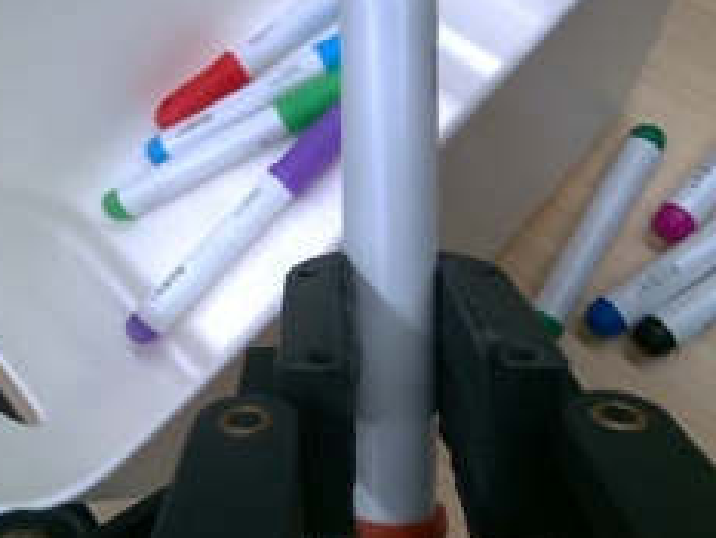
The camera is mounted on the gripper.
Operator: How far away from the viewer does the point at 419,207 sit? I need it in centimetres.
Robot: 9.6
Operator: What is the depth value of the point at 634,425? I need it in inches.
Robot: 2.7
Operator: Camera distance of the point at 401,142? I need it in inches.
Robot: 3.8
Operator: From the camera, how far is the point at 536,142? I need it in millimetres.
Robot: 189
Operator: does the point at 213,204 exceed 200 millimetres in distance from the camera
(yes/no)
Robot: Yes
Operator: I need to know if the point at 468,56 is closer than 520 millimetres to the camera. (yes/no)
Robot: Yes
